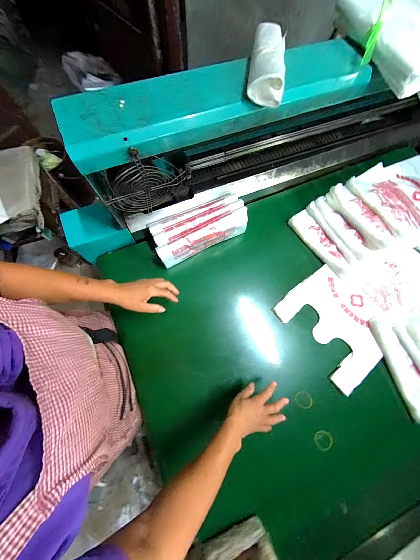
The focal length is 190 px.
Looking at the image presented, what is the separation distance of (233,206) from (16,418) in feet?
1.960

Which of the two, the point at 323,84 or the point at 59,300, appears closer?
the point at 59,300

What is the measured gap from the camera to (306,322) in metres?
0.572

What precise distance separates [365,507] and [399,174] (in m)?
1.040

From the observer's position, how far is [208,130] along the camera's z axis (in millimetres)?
373

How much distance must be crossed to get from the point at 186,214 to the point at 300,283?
1.384ft

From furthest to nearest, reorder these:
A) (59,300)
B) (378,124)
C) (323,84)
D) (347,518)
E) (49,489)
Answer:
(378,124) → (347,518) → (323,84) → (59,300) → (49,489)

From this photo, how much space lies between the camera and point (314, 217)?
0.665m

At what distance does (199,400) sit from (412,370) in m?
0.600

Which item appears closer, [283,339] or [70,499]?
[70,499]

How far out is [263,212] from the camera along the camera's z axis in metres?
0.688

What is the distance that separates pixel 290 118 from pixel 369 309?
0.570 m

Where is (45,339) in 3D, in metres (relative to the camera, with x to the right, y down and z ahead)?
(-0.199, 0.073, 0.230)

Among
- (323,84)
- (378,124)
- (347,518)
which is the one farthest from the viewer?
(378,124)

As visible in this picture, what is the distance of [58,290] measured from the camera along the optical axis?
0.347 m

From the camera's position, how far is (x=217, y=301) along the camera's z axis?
0.595m

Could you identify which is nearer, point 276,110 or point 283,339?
point 276,110

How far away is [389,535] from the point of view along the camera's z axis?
42.7 cm

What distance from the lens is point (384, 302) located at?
584 mm

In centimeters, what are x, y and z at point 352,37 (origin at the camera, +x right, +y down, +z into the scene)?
(31.4, -53.2, 41.6)

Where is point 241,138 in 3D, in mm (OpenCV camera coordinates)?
(74, -337, 450)

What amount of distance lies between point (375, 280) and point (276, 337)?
36.9 centimetres

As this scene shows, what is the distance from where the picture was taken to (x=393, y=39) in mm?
395
